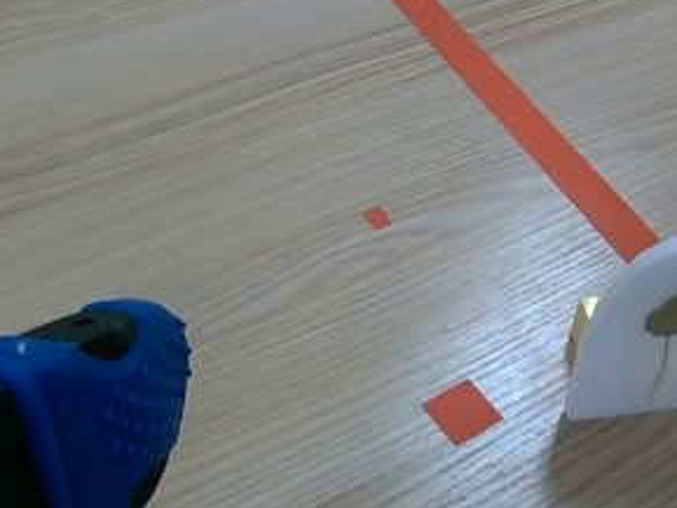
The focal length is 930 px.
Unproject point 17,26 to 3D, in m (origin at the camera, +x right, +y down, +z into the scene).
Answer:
(-0.128, -0.092, 0.400)

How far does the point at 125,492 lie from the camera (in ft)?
0.348

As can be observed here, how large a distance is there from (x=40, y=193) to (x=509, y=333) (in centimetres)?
17.4

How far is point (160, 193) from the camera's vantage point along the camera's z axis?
34.8cm

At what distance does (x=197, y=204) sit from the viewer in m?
0.344

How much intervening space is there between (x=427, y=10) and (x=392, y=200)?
0.109m

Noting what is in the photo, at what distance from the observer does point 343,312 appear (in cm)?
31.6

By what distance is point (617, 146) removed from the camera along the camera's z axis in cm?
36.0

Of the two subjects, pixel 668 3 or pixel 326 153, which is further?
pixel 668 3

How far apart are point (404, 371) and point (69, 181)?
0.143 meters

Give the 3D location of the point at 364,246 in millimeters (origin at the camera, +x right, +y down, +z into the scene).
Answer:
(10, -2, 333)

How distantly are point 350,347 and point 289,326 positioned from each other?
0.072 ft

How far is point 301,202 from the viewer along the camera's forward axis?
1.131 feet

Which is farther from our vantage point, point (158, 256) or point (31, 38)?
point (31, 38)

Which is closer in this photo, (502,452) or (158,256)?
(502,452)

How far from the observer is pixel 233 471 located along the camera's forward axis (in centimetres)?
28.3

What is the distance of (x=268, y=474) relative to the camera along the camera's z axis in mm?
282

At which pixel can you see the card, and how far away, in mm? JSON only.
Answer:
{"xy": [664, 326], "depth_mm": 258}

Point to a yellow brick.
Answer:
[584,331]
